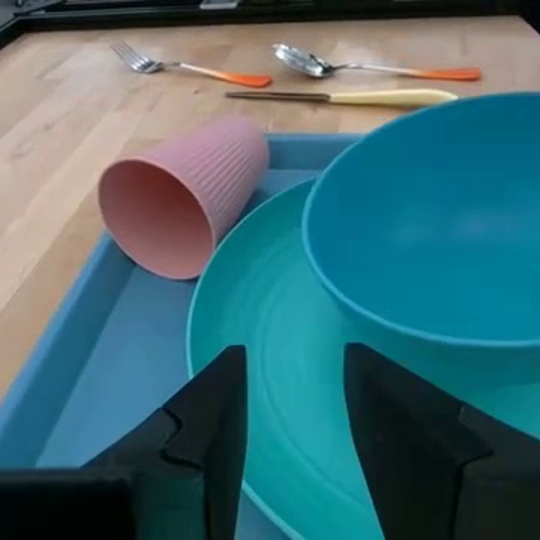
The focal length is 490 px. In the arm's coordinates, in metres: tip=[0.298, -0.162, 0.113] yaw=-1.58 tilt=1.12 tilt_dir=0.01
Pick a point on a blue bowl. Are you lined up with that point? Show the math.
Blue bowl: at (512, 225)
Going straight down, the gripper lands at: (285, 510)
Gap right in the image ~ 0.116 m
Gap up in the image ~ 0.116 m
Image right, in the arm's axes = (cos(yaw), sin(yaw)) = (cos(-1.58), sin(-1.58)) = (-0.009, -1.000)
Image up, in the arm's axes = (-sin(yaw), cos(yaw)) = (1.000, -0.009)
Move = gap right * image right + gap up * image up = 0.116 * (-0.009, -1.000) + 0.116 * (1.000, -0.009) = (0.115, -0.117) m
Goal = tip + move = (0.298, -0.162) + (0.115, -0.117) = (0.413, -0.279) m
Distance to move = sqrt(0.115**2 + (-0.117)**2) = 0.164 m
Lined up (within 0.02 m)? 0.164 >= 0.02, so no
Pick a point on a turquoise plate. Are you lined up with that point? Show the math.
Turquoise plate: at (279, 338)
Going straight down, the gripper lands at: (285, 510)
Gap right in the image ~ 0.003 m
Gap up in the image ~ 0.091 m
Image right, in the arm's axes = (cos(yaw), sin(yaw)) = (cos(-1.58), sin(-1.58)) = (-0.009, -1.000)
Image up, in the arm's axes = (-sin(yaw), cos(yaw)) = (1.000, -0.009)
Move = gap right * image right + gap up * image up = 0.003 * (-0.009, -1.000) + 0.091 * (1.000, -0.009) = (0.091, -0.004) m
Goal = tip + move = (0.298, -0.162) + (0.091, -0.004) = (0.389, -0.166) m
Distance to move = sqrt(0.091**2 + (-0.004)**2) = 0.091 m
Lined up (within 0.02 m)? 0.091 >= 0.02, so no
